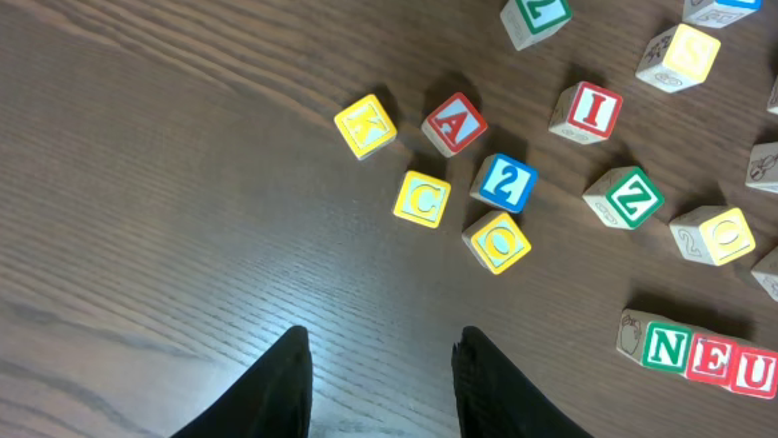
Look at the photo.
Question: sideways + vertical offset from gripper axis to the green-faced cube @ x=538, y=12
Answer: In the gripper's frame, pointing the fingers straight at the green-faced cube @ x=538, y=12 calls for a shift of 101 mm right and 57 mm up.

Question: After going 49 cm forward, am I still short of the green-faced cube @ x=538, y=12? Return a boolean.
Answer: false

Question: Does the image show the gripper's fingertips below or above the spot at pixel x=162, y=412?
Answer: In the image, the gripper's fingertips are above the spot at pixel x=162, y=412.

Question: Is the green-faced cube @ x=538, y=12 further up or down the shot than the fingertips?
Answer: In the shot, the green-faced cube @ x=538, y=12 appears further up.

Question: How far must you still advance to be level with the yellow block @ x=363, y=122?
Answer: The forward distance from the fingertips along the gripper's pointing direction to the yellow block @ x=363, y=122 is 195 mm.

